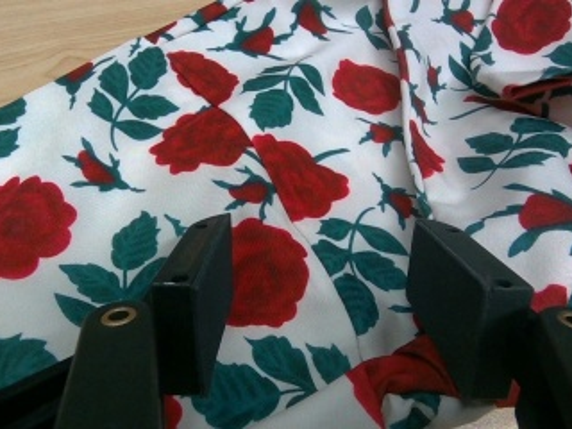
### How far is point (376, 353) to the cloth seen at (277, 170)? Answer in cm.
6.2

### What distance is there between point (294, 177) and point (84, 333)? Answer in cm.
8.2

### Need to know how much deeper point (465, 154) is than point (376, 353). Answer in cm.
3.5

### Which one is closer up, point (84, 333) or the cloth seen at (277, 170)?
point (84, 333)

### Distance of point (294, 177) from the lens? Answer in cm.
12.8

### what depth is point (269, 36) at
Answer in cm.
16.5

